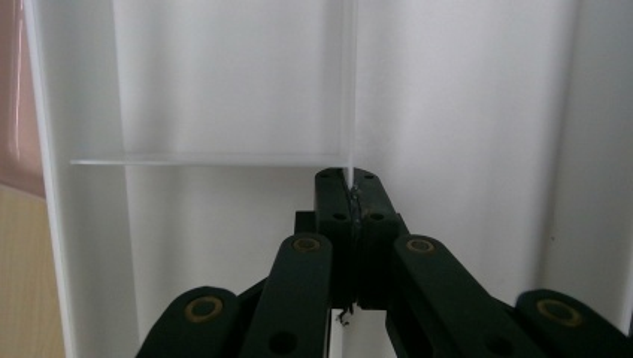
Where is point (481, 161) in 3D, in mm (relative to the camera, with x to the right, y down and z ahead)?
(93, -10, 182)

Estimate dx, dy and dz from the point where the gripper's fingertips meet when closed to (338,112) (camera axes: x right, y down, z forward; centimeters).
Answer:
(0.2, -4.5, 6.8)

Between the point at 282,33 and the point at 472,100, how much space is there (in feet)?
0.363

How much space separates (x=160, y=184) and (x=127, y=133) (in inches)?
1.36

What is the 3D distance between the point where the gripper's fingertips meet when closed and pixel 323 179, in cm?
2.6

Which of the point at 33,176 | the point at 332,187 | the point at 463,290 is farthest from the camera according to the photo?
the point at 33,176

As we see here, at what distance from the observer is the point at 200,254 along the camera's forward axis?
190 millimetres

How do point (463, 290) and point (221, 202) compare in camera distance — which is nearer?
point (463, 290)

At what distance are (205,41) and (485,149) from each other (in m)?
0.168

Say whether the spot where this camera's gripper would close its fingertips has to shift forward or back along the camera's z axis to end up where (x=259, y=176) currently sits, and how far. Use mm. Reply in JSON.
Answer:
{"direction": "forward", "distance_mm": 70}

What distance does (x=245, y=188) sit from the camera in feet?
0.606

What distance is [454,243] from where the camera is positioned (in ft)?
0.612

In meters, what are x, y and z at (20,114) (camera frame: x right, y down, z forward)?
(-0.271, -0.060, 0.294)

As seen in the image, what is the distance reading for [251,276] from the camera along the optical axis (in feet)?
0.622

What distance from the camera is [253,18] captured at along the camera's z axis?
176mm

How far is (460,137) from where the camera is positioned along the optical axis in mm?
180

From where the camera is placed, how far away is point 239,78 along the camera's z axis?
7.09 inches

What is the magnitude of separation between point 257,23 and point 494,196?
0.539 ft

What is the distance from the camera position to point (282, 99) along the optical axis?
181 mm

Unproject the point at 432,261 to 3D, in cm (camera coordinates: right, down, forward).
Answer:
(2.7, 1.9, 7.5)

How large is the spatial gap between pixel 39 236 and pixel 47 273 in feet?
0.128

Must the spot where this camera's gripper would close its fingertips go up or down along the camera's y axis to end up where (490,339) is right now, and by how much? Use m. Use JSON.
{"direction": "down", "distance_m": 0.019}

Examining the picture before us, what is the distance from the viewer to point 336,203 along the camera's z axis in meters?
0.102

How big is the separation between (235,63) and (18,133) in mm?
260

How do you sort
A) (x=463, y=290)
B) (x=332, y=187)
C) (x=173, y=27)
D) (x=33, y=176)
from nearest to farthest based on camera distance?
(x=463, y=290)
(x=332, y=187)
(x=173, y=27)
(x=33, y=176)

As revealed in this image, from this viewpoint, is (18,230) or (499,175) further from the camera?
(18,230)
